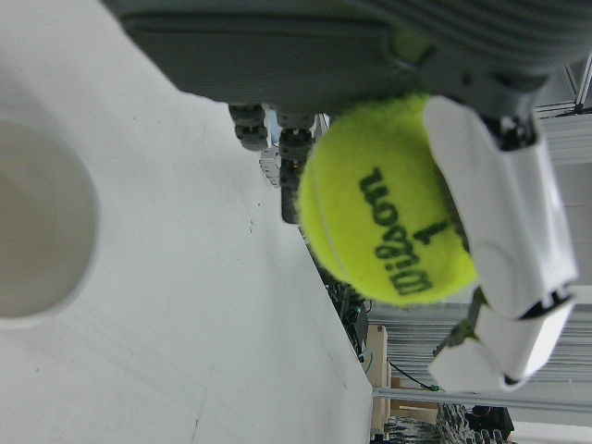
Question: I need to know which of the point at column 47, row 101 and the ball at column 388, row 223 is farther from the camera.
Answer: The point at column 47, row 101

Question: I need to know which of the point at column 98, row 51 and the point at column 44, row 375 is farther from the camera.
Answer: The point at column 98, row 51

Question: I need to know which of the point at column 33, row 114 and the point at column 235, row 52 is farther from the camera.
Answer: The point at column 33, row 114

